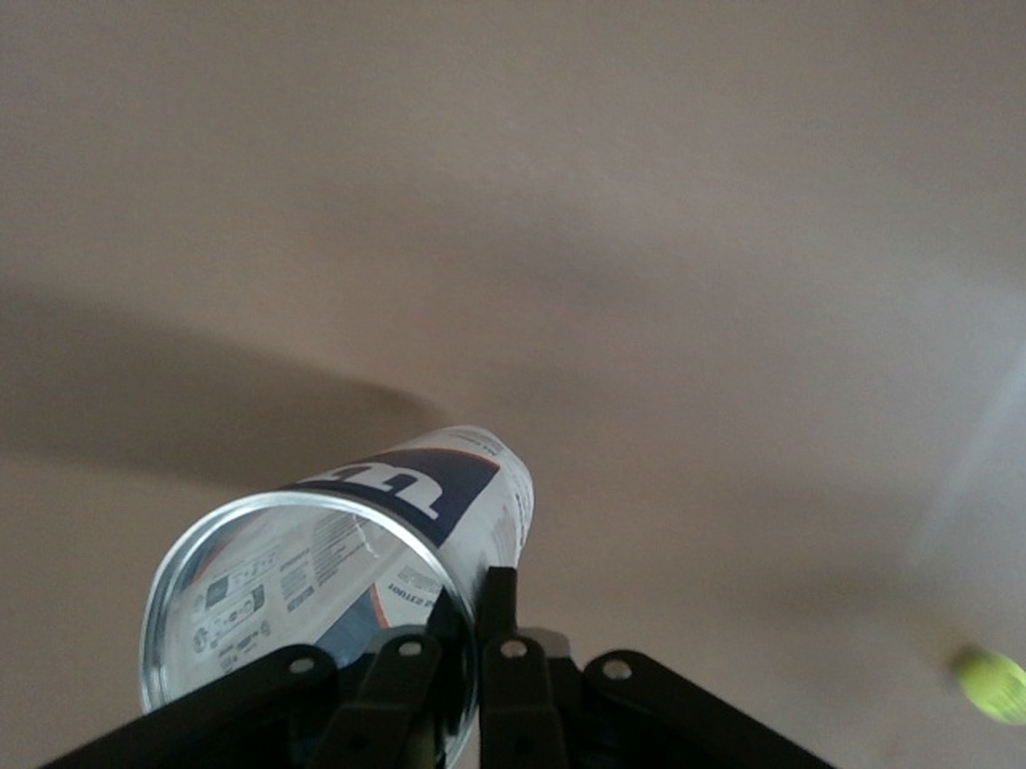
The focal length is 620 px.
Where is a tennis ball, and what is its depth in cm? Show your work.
Pixel: (991, 680)
Opposite edges: (989, 652), (989, 716)
Span in pixels = 716 − 652 = 64 px
Physical span ≈ 7.1 cm
Distance = focal length × physical span ÷ span in pixels = 620 × 7.1 ÷ 64 = 68.8 cm
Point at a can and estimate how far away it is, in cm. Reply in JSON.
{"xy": [340, 556], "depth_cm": 21.0}
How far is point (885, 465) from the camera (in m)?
0.533
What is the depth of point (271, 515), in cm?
18.7
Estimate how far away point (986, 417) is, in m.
0.563
